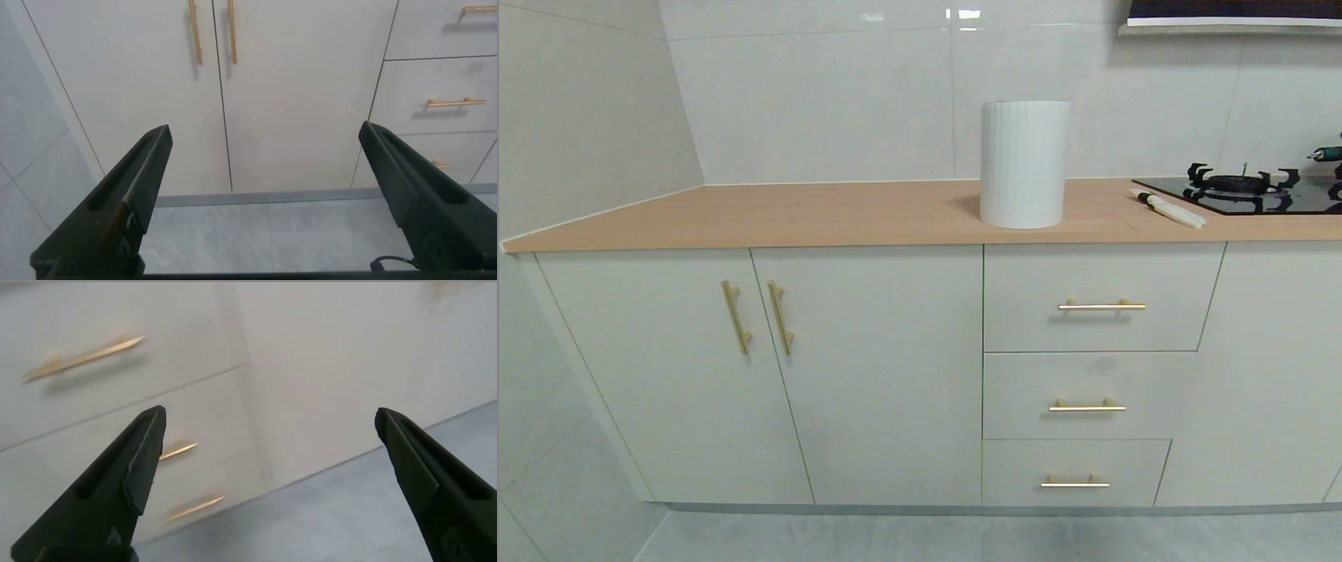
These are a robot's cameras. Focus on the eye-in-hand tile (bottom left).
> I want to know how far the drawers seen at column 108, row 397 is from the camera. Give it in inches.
16.2 inches
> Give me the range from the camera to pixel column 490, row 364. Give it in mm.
743 millimeters
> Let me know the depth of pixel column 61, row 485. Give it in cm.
49.4 centimeters
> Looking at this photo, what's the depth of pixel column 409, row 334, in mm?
560 millimeters
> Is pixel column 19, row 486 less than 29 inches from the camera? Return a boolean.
true
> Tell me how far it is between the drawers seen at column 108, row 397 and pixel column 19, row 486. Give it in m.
0.234 meters
